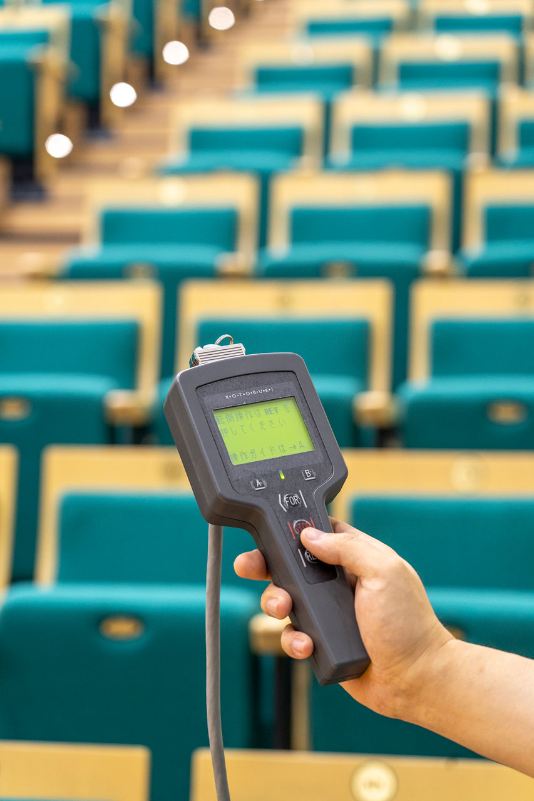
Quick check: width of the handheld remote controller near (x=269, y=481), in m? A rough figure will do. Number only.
0.11

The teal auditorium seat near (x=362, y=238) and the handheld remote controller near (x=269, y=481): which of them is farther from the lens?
teal auditorium seat

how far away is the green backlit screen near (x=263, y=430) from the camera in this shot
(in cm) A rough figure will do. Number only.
109

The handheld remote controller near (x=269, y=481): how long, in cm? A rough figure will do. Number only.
27

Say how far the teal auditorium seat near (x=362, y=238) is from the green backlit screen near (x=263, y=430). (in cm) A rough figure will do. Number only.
241

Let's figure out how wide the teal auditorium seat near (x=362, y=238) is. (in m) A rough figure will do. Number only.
0.52

